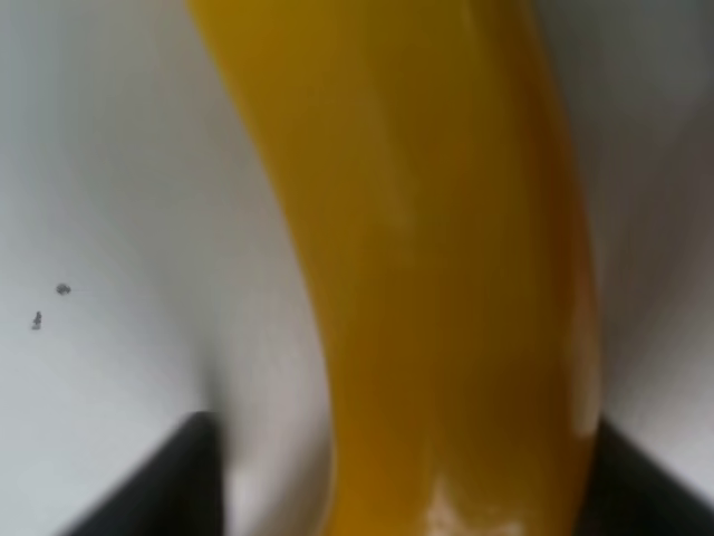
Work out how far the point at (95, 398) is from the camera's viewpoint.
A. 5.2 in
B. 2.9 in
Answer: A. 5.2 in
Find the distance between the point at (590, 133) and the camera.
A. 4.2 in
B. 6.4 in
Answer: A. 4.2 in
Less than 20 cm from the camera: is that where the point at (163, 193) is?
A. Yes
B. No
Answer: A. Yes
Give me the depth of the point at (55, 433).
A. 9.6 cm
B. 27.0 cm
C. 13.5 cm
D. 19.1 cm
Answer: C. 13.5 cm
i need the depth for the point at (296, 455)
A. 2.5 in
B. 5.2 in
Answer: B. 5.2 in
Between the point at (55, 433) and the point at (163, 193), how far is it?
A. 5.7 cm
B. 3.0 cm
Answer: A. 5.7 cm
